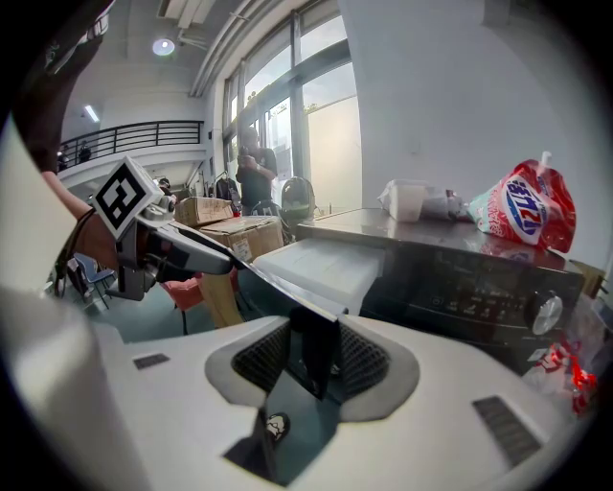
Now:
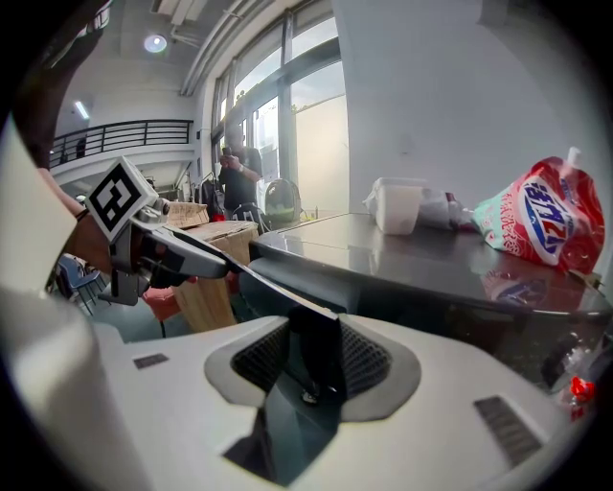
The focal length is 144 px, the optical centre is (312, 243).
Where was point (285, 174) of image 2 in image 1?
[299, 172]
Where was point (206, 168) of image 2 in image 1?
[219, 167]
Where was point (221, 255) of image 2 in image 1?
moved
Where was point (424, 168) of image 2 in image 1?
[432, 166]
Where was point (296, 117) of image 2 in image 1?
[308, 117]
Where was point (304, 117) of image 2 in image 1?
[316, 117]
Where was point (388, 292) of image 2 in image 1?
[402, 248]
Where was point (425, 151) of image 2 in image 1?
[432, 150]
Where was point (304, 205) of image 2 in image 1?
[317, 202]
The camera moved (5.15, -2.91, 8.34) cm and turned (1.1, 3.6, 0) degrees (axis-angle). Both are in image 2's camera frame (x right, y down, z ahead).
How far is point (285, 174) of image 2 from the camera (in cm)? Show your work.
Match in image 1: (299, 172)
Lens distortion: small
Without the rotation = (299, 172) rotated by (-1.1, -3.6, 0) degrees = (290, 175)
Shift in x = 290 - 285 = 5 px, too small to triangulate
Estimated depth ≈ 161.2 cm
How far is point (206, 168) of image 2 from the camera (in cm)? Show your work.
Match in image 1: (219, 167)
Lens distortion: too large to triangulate
Estimated depth ≈ 272.8 cm
